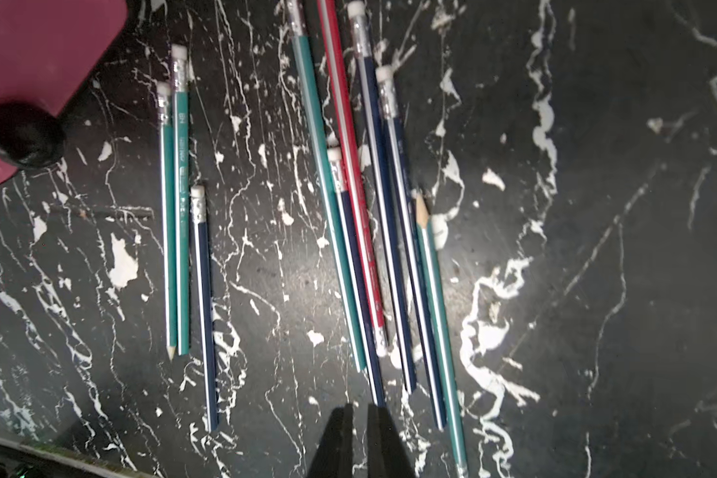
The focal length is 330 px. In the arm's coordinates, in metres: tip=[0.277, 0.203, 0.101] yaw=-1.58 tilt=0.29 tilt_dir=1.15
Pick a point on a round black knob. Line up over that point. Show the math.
Round black knob: pixel (26, 136)
Going straight down, the gripper lands at: (406, 285)
Gap right in the picture ≈ -0.189 m
Gap up in the picture ≈ 0.067 m
Picture right, in the arm's axes = (cos(yaw), sin(yaw)) = (cos(-1.58), sin(-1.58)) = (-0.009, -1.000)
Picture up, in the arm's axes = (-sin(yaw), cos(yaw)) = (1.000, -0.009)
Move = gap right * picture right + gap up * picture up = -0.189 * (-0.009, -1.000) + 0.067 * (1.000, -0.009) = (0.069, 0.188) m
Target = tip + move = (0.277, 0.203) + (0.069, 0.188) = (0.346, 0.391) m
Distance to move = sqrt(0.069^2 + 0.188^2) = 0.200 m
Lined up to begin with (within 0.02 m)? 0.200 >= 0.02, so no
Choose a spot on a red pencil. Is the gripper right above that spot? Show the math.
Red pencil: pixel (373, 295)
Going straight down, the gripper lands at: (406, 285)
Gap right in the picture ≈ -0.017 m
Gap up in the picture ≈ -0.008 m
Picture right, in the arm's axes = (cos(yaw), sin(yaw)) = (cos(-1.58), sin(-1.58)) = (-0.009, -1.000)
Picture up, in the arm's axes = (-sin(yaw), cos(yaw)) = (1.000, -0.009)
Move = gap right * picture right + gap up * picture up = -0.017 * (-0.009, -1.000) + (-0.008) * (1.000, -0.009) = (-0.008, 0.017) m
Target = tip + move = (0.277, 0.203) + (-0.008, 0.017) = (0.269, 0.220) m
Distance to move = sqrt((-0.008)^2 + 0.017^2) = 0.019 m
Lined up (within 0.02 m)? 0.019 < 0.02, so yes
